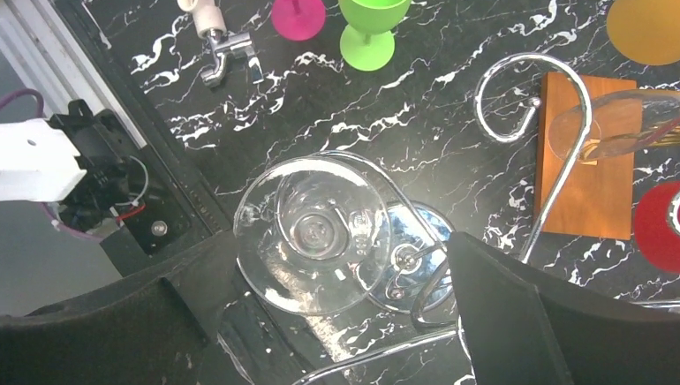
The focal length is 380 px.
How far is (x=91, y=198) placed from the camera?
15.62 inches

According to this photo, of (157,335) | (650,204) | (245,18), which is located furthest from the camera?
(245,18)

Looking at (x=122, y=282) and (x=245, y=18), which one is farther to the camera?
(x=245, y=18)

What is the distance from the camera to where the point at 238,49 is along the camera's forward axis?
50.2 centimetres

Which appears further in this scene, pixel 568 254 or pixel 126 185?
pixel 568 254

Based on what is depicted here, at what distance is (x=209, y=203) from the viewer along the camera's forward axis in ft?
1.672

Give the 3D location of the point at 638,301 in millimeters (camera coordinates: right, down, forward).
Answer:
(395, 145, 496)

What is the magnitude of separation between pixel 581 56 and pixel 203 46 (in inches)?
20.58

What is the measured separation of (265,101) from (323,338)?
322mm

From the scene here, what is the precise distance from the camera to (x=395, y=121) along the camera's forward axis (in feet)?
1.689

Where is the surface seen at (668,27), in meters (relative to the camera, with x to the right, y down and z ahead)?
(0.270, -0.135, 0.307)

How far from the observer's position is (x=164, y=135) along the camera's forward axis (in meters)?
0.516

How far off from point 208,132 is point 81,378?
484 millimetres

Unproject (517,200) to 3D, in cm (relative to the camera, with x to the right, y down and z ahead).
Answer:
(23.7, 1.0, 50.7)

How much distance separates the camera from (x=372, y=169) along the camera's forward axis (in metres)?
0.509

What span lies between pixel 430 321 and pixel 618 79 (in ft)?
1.331

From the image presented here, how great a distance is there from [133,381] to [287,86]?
18.80 inches

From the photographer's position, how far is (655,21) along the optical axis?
0.310 metres

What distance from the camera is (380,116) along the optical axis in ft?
1.692

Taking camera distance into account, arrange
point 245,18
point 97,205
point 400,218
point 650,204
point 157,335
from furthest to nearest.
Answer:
point 245,18
point 400,218
point 97,205
point 650,204
point 157,335

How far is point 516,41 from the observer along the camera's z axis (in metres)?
0.522

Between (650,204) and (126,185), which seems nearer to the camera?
(650,204)
